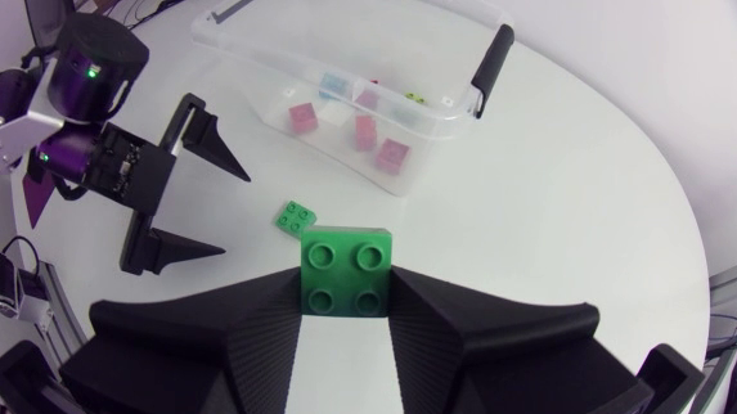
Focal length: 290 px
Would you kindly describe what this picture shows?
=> A gripper holds a green toy brick above a white table, with another green brick, a second robot gripper and a clear container of colourful bricks nearby.
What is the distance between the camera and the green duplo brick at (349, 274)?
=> 9.5 cm
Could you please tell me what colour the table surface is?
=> White
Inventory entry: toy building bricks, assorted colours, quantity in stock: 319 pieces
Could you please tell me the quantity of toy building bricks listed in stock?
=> The inventory entry lists 319 pieces in stock.
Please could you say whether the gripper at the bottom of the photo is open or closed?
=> Closed around a brick
